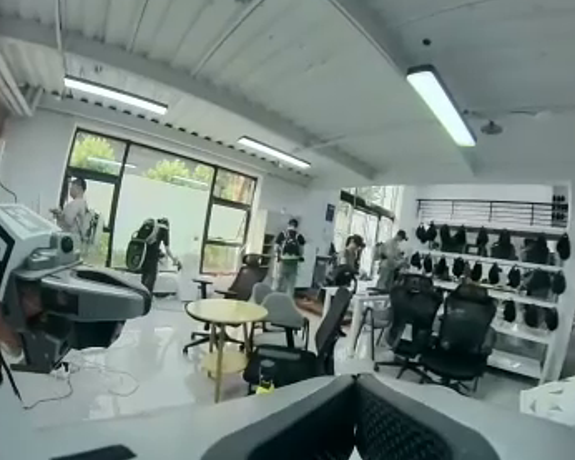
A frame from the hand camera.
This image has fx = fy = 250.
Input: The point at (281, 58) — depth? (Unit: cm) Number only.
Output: 210.8
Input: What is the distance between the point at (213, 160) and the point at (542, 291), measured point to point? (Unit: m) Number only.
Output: 5.632
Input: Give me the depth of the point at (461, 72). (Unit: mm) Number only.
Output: 1574
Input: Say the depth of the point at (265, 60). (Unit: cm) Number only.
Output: 218.0
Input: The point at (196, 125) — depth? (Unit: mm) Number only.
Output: 3985
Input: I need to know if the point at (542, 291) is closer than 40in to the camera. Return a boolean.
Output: False
